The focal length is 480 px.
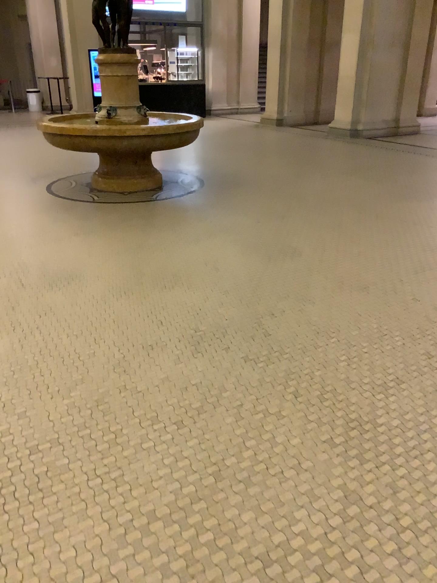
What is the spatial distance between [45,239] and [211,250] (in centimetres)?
146

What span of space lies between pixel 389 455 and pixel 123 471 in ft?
3.28

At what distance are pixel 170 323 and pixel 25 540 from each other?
143 centimetres

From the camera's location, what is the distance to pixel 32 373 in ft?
7.64

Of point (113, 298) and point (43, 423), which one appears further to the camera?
point (113, 298)

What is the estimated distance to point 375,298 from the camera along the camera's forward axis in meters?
3.08

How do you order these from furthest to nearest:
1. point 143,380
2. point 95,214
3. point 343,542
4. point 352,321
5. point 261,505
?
point 95,214 > point 352,321 > point 143,380 > point 261,505 > point 343,542

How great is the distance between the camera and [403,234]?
13.9 feet

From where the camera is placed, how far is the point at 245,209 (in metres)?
4.98

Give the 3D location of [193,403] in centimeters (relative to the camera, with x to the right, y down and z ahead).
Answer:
(-11, 52, 212)

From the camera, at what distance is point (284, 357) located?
2.46 metres

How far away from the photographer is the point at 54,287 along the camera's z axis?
3.25m

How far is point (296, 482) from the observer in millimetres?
1717

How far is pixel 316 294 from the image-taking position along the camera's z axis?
10.3 ft

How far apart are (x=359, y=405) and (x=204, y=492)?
81 centimetres

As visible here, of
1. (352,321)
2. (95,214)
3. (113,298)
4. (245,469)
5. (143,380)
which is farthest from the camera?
(95,214)

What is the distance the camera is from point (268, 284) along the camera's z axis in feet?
10.8

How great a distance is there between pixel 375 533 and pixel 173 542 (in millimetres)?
639

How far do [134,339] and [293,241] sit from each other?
197 cm

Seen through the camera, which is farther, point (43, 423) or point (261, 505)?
point (43, 423)

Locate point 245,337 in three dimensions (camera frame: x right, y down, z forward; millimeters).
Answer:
(154, 283, 2641)

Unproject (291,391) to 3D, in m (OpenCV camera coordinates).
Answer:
(0.34, 0.48, 2.20)

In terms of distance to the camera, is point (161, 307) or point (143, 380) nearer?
point (143, 380)
